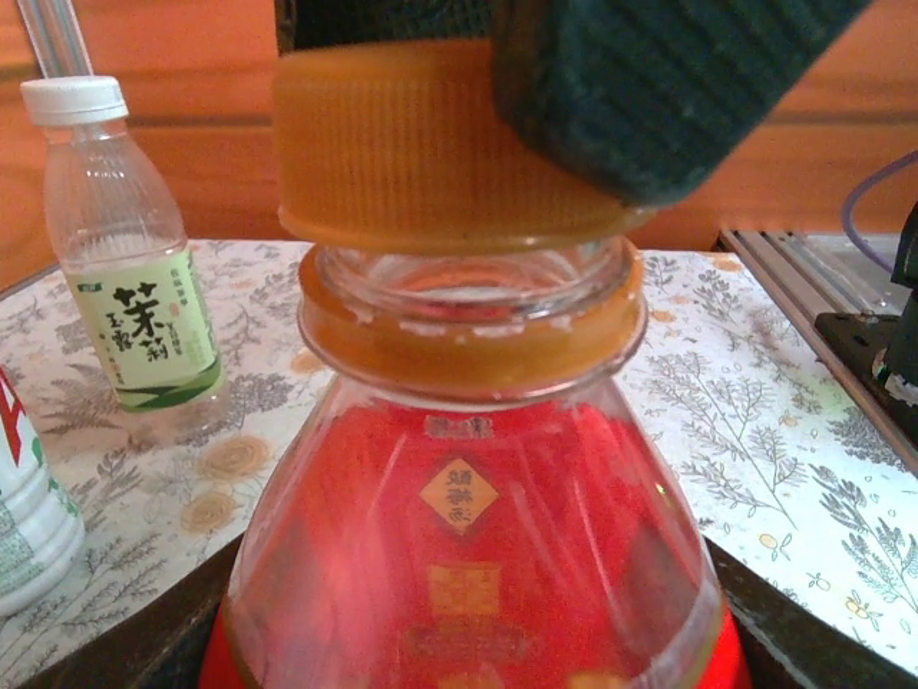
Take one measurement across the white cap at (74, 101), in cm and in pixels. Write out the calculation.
Actual span ≈ 2.2 cm
Opposite edges: (72, 76), (76, 123)
Apparent span = √((76 − 72)² + (123 − 76)²) = 47 px
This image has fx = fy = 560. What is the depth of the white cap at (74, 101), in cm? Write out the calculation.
Depth = focal length × actual span ÷ apparent span = 560 × 2.2 ÷ 47 = 26.2 cm
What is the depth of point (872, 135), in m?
0.571
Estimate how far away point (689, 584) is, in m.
0.069
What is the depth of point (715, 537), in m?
0.274
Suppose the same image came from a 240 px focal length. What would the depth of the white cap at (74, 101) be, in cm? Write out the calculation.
Depth = focal length × actual span ÷ apparent span = 240 × 2.2 ÷ 47 = 11.2 cm
